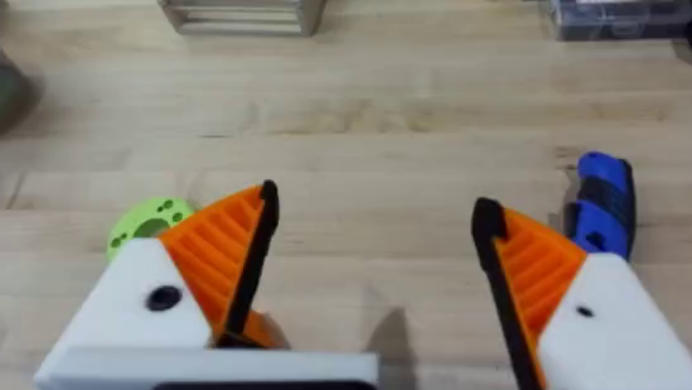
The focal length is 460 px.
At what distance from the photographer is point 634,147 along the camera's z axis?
41.8 centimetres

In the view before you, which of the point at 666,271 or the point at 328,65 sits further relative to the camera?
the point at 328,65

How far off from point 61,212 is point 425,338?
394 mm

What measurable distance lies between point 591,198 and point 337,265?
0.732 feet

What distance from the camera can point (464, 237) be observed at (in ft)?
1.338

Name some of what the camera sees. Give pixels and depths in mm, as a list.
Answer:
- screwdriver (601, 203): 363 mm

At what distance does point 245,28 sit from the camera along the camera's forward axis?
57.4cm

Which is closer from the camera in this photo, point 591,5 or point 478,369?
point 478,369

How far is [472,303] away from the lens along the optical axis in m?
0.381

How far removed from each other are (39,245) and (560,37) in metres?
0.587

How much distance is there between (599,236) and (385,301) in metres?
0.179

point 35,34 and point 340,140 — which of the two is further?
point 35,34

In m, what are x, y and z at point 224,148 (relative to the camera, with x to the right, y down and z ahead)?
(-0.129, -0.050, 0.500)

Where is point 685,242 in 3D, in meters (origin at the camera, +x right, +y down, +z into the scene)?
(0.282, 0.040, 0.372)

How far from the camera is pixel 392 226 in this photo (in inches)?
16.75

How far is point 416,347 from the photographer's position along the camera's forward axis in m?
0.374

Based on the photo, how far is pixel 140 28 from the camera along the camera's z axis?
62.2 centimetres

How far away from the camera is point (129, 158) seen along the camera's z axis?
51.7 cm
